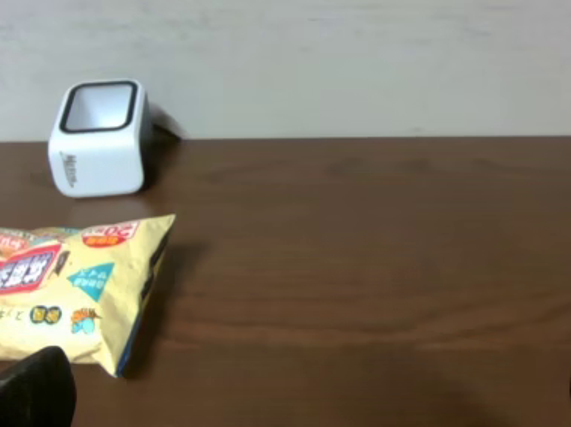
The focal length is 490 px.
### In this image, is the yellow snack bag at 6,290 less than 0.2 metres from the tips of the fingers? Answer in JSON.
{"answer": false}

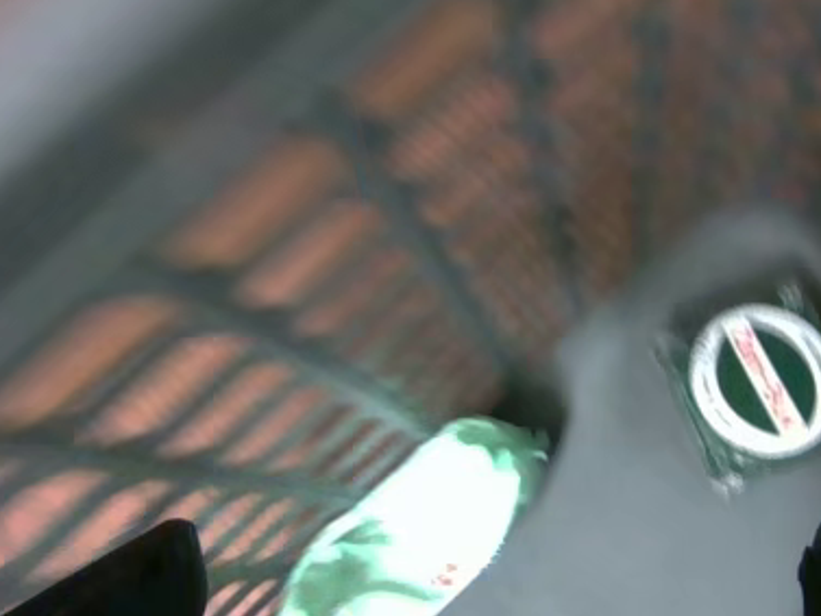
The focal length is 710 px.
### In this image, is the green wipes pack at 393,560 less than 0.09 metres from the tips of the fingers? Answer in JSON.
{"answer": false}

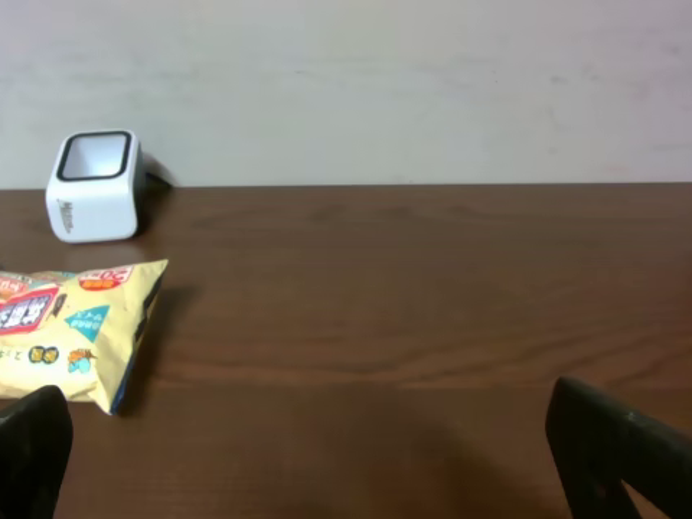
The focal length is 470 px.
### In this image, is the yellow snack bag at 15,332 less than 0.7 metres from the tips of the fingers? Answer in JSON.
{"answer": true}

